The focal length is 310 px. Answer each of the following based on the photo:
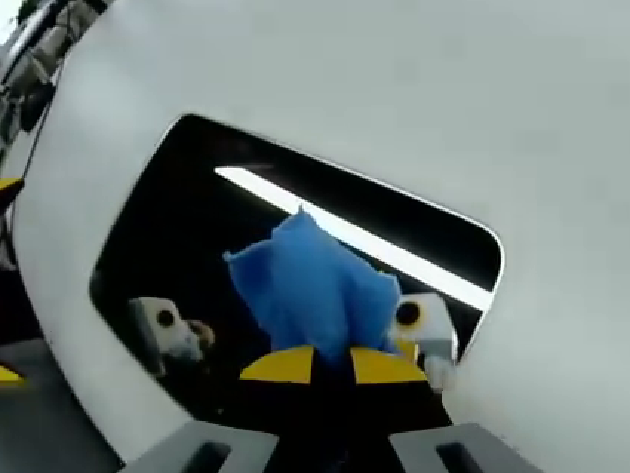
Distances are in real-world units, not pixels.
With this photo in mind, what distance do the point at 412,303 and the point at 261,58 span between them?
0.656ft

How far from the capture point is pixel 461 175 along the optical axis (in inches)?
5.75

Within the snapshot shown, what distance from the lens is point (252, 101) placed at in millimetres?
198

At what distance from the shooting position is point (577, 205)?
4.82 inches

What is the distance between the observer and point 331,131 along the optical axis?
0.174 meters

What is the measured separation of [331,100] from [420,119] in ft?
0.184

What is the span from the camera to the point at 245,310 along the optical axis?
6.09 inches

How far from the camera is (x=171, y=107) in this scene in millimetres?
224

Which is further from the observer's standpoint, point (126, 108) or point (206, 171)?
point (126, 108)

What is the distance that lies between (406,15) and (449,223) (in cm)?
16.4

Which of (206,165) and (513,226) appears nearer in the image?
(513,226)

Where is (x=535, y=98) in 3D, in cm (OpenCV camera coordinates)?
(13.5, -8.0, 14.2)

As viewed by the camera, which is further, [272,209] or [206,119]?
[206,119]

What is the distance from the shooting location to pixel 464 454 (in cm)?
5.2

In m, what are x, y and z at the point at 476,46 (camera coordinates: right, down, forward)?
(0.109, -0.125, 0.161)

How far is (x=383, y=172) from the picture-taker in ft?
0.519

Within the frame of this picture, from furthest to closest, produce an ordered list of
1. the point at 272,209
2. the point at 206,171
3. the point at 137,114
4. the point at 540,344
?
the point at 137,114, the point at 206,171, the point at 272,209, the point at 540,344

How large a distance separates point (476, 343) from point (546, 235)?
64mm

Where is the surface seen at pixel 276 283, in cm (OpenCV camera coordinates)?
(-1.6, 2.0, 12.7)

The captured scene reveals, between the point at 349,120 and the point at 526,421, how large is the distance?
191mm

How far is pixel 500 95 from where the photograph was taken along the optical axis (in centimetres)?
14.9

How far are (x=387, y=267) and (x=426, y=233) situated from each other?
2.4 centimetres

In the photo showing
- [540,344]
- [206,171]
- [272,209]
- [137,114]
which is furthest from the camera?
[137,114]
